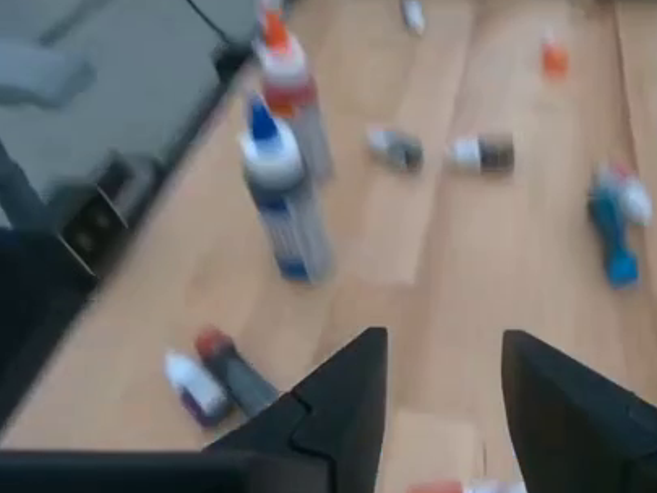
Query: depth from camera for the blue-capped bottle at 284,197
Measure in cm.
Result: approx. 27.2 centimeters
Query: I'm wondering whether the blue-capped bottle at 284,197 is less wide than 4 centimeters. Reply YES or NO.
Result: YES
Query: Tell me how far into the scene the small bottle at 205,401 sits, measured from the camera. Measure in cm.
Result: approx. 25.9 centimeters
